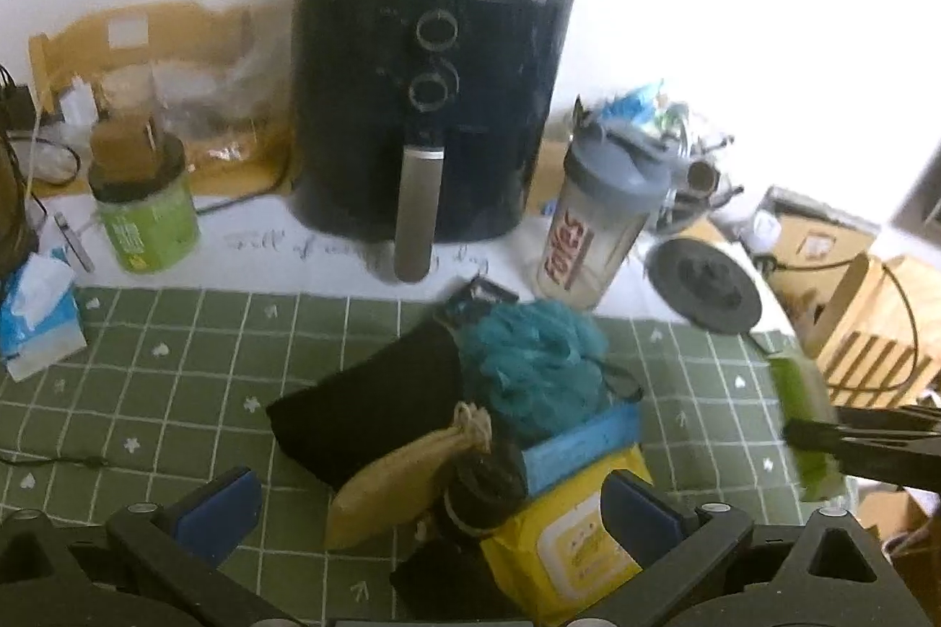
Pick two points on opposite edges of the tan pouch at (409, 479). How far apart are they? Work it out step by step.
True span ≈ 12.4 cm
Endpoints: (324, 537), (490, 425)
Span in the image = √((490 − 324)² + (537 − 425)²) = 200 px
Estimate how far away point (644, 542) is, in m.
0.103
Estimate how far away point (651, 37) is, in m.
0.637
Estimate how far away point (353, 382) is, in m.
0.304
